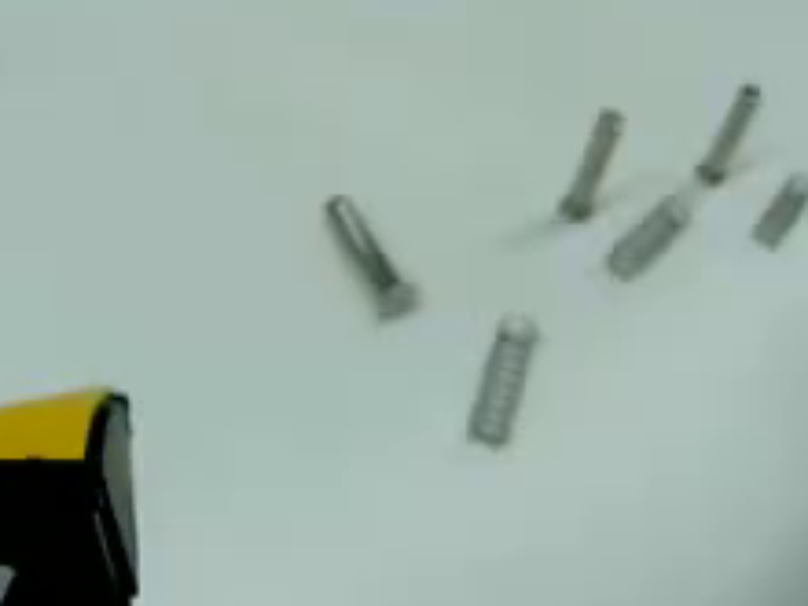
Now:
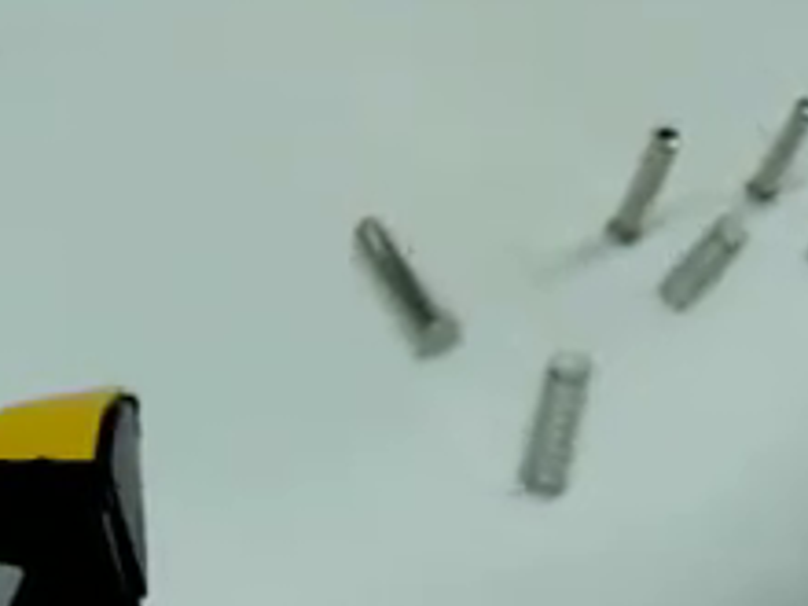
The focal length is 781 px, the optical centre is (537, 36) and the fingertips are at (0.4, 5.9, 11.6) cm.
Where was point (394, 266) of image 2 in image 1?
[361, 237]
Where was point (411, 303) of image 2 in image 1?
[373, 270]
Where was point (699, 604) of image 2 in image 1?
[637, 552]
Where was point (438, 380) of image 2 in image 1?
[397, 342]
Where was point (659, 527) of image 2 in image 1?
[599, 479]
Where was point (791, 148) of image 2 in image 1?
[737, 133]
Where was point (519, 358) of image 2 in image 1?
[474, 322]
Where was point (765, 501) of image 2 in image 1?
[703, 458]
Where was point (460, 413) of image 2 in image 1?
[417, 376]
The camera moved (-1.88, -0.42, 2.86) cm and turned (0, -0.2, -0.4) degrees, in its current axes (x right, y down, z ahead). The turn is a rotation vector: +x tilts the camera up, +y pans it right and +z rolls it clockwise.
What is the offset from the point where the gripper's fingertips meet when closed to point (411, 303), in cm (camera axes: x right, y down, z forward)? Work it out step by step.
In image 1: (373, 270)
Lens distortion: small
Corrected for the turn = (373, 270) rotated by (0, 0.2, 0.4) degrees = (374, 269)
Shift in x = 374 - 411 = -37 px
Pixels from centre = 374 - 537 = -163 px
Depth = (focal length * move right - pixels from centre * move ahead) / shift = (781 * (-1.88) - (-163) * 2.86) / (-37) = (-1468.28 - (-466.18)) / (-37) = -1002.1 / (-37) = 27.1 cm
Right of the camera ≈ -4.6 cm
Down from the camera ≈ 9.7 cm
From the fingertips = (right, down, depth) - fingertips = (-4.6, 9.7, 27.1) - (0.4, 5.9, 11.6) = (-5.0, 3.8, 15.5) cm
If I closed now, would that point be between the fingertips? no
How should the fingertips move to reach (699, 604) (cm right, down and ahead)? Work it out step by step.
In image 1: (637, 552)
Lens distortion: too large to triangulate
Depth ≈ 20.0 cm
Right of the camera ≈ 5.3 cm
Down from the camera ≈ 18.4 cm
From the fingertips = (right, down, depth) - fingertips = (5.3, 18.4, 20.0) - (0.4, 5.9, 11.6) = (4.9, 12.5, 8.4) cm
If I closed now, would that point be between the fingertips? no
